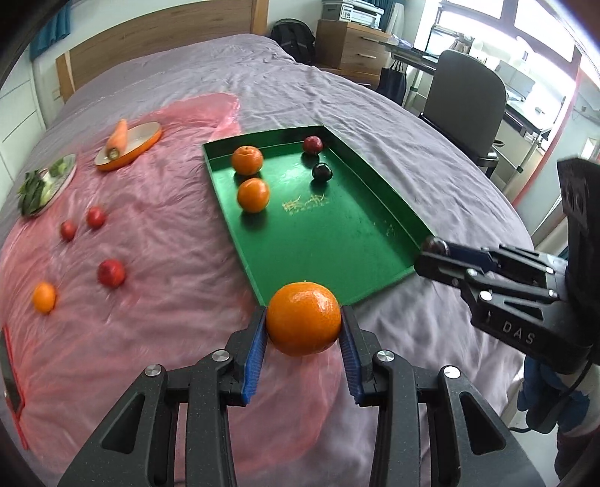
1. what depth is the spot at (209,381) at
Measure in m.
The spot at (209,381) lies at roughly 0.063 metres from the camera.
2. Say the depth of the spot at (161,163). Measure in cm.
The camera is separated from the spot at (161,163) by 30.9 centimetres.
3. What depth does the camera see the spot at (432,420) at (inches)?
The depth of the spot at (432,420) is 2.2 inches.
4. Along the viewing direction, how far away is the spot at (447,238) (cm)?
From the viewpoint of this photo, the spot at (447,238) is 28.1 centimetres away.
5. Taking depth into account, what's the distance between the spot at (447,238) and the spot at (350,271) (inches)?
In the real scene, the spot at (447,238) and the spot at (350,271) are separated by 6.5 inches, point to point.
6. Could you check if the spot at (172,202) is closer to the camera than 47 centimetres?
Yes.
